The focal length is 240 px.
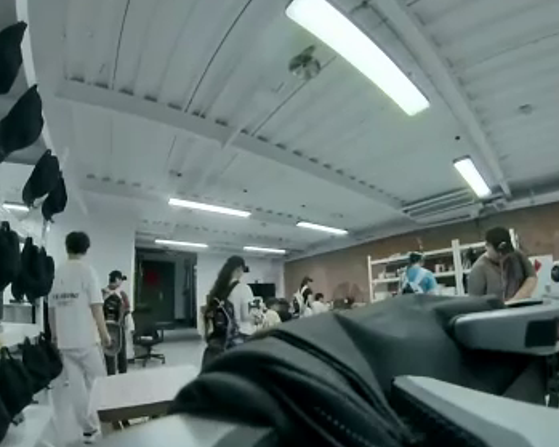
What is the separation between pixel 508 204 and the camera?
2.78 m

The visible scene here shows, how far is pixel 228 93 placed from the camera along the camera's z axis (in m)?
2.20

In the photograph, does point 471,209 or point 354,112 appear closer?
point 354,112

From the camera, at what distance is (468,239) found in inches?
131.50

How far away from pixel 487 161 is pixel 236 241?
500.2 centimetres

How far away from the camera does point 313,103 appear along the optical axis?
2215 millimetres

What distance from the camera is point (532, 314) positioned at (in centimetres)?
9.4

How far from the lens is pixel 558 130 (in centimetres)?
151.4

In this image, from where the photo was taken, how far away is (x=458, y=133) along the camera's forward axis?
2167 millimetres

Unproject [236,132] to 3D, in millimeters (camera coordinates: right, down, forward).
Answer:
(-430, -854, 2364)

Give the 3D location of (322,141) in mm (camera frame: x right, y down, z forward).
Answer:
(460, -956, 2775)

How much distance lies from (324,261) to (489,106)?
13.998 ft

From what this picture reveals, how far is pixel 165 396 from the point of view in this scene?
114.3cm

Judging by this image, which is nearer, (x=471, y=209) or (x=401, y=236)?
(x=471, y=209)

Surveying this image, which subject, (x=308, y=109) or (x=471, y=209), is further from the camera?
(x=471, y=209)

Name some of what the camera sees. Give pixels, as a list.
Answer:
- folded black fabric [338,401]

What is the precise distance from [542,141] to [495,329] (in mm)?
3582

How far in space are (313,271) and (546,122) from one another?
4985 mm
